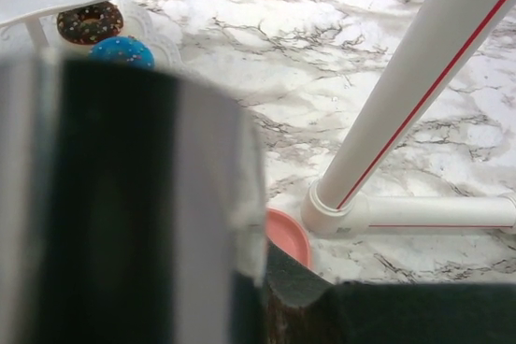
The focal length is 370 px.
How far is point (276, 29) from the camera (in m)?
0.417
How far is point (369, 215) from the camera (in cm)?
28.1
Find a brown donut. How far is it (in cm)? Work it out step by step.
Location: (87, 25)
Edge pixels: (59, 32), (122, 17)
Apparent size = √((122 − 59)² + (32 − 17)²) = 65 px
True size ≈ 5.9 cm
Depth = focal length × true size / apparent size = 370 × 5.9 / 65 = 33.6 cm
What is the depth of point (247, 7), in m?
0.434
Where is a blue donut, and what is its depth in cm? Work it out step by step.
Location: (120, 49)
Edge pixels: (96, 44), (152, 55)
Apparent size = √((152 − 96)² + (55 − 44)²) = 57 px
True size ≈ 5.2 cm
Depth = focal length × true size / apparent size = 370 × 5.2 / 57 = 33.8 cm
